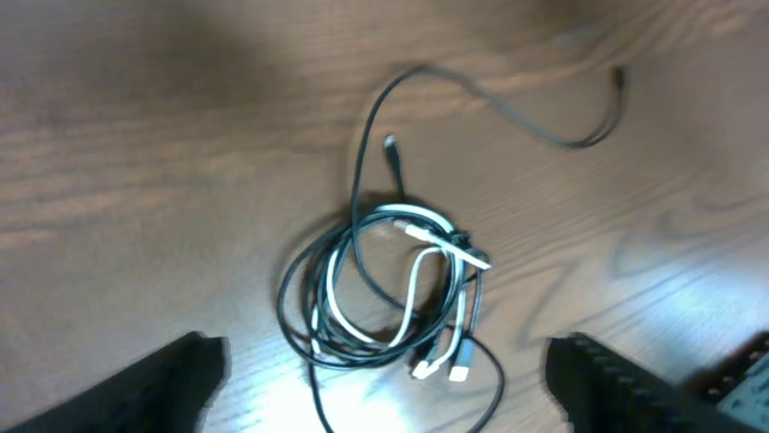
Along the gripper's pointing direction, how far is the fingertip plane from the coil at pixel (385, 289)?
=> 198 millimeters
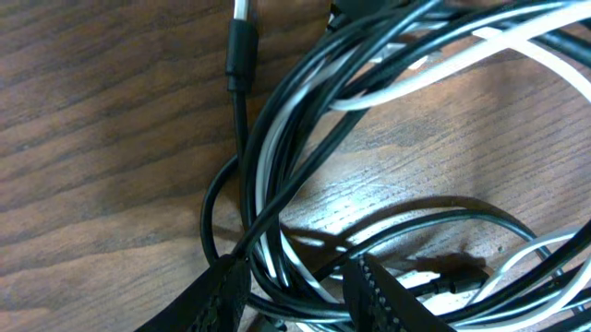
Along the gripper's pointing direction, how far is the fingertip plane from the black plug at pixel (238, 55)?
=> 36 millimeters
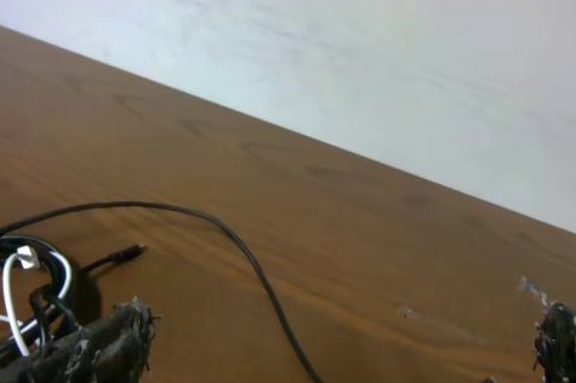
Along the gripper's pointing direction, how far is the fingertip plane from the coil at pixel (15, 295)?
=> 145 millimeters
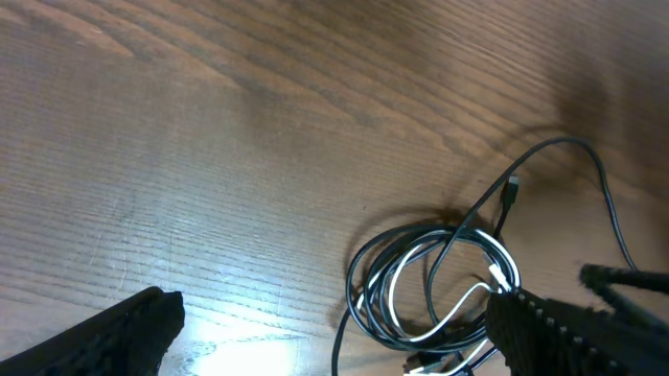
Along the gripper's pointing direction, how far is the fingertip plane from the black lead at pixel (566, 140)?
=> 237 millimeters
